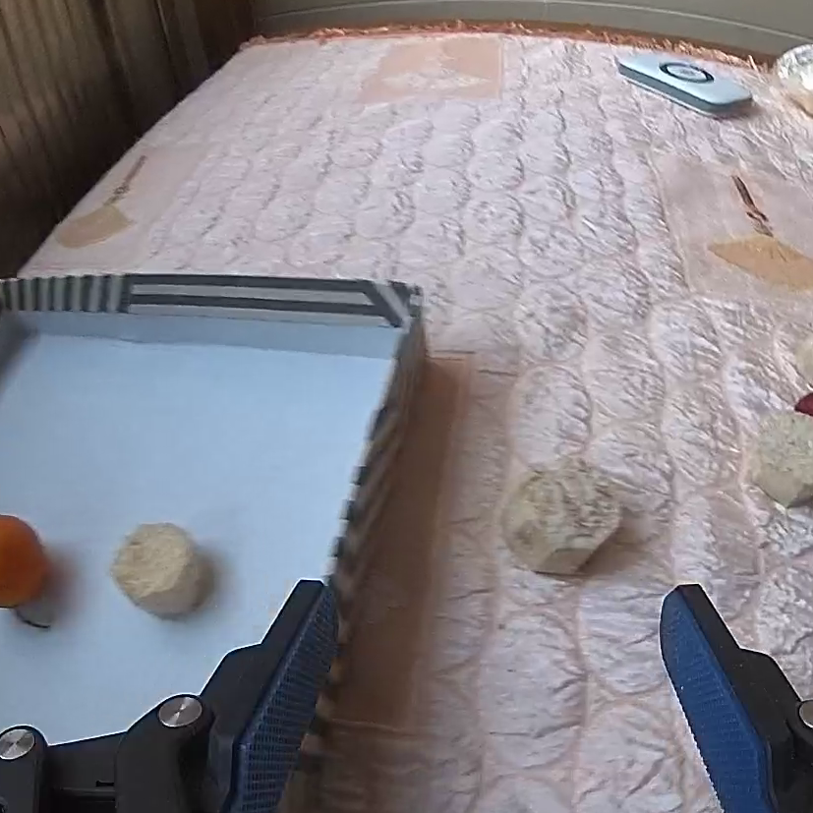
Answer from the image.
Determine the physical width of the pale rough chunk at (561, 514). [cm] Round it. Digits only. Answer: 4
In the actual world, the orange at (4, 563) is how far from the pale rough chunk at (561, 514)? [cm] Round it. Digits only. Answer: 18
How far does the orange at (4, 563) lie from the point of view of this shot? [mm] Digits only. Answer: 146
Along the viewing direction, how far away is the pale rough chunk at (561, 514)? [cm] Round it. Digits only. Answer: 17
